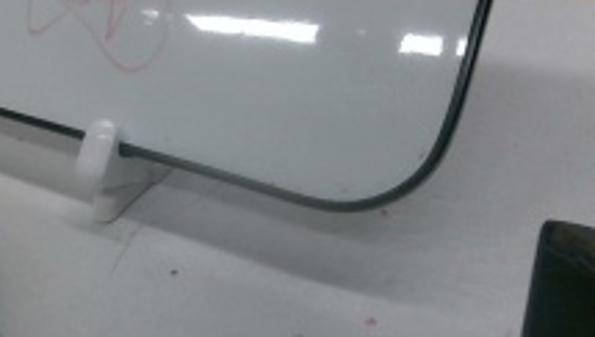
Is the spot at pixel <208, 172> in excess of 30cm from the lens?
no
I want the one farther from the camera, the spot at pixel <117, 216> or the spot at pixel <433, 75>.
the spot at pixel <117, 216>
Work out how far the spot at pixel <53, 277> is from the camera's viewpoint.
18.4cm
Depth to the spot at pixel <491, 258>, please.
20.2cm
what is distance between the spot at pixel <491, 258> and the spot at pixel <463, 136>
6.9cm
